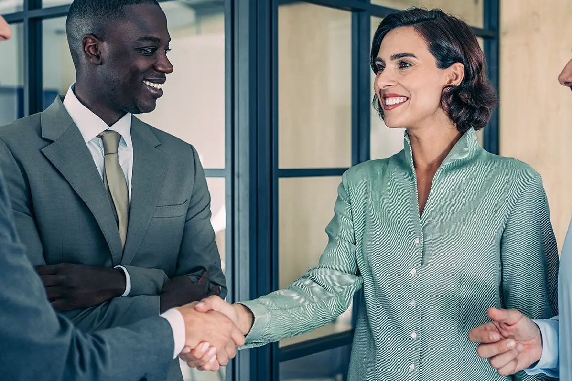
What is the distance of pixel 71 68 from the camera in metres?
2.82

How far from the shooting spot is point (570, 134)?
10.9 ft

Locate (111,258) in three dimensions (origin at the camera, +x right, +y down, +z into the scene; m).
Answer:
(-0.39, 0.15, 1.68)

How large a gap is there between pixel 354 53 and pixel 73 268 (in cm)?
153

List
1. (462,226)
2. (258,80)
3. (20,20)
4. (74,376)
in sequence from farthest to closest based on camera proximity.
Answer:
(20,20) > (258,80) > (462,226) > (74,376)

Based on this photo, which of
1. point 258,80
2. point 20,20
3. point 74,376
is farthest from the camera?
point 20,20

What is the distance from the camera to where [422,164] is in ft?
6.12

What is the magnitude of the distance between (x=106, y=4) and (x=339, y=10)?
111 cm

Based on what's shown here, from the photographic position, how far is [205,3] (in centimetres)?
246

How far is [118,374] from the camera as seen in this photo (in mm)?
1128

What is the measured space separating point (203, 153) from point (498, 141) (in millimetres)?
1624

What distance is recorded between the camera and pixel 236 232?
2362 mm

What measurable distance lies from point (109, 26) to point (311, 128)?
38.8 inches

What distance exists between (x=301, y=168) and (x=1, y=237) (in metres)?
1.64

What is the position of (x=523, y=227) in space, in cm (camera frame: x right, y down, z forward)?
(52, 8, 166)

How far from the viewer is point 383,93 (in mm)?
1849

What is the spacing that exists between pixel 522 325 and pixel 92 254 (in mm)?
926

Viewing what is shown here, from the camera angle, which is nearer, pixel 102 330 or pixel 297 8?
pixel 102 330

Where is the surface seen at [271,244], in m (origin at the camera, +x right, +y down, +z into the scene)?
(-0.05, 0.17, 2.41)

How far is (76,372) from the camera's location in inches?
42.5

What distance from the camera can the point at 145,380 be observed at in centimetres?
118

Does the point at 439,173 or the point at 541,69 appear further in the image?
the point at 541,69

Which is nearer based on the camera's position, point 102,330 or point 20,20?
point 102,330
